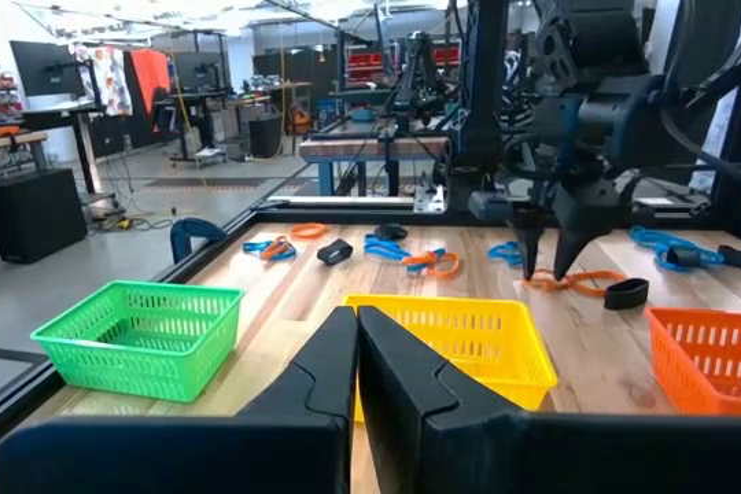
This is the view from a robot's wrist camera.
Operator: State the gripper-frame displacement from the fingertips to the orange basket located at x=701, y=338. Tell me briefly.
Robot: About 10.7 inches right, 4.5 inches down and 7.3 inches forward.
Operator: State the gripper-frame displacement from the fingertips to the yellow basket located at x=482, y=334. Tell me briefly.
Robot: About 5.1 inches right, 5.5 inches down and 9.3 inches forward.
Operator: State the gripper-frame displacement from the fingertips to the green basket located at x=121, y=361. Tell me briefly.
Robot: About 6.7 inches left, 6.0 inches down and 8.3 inches forward.
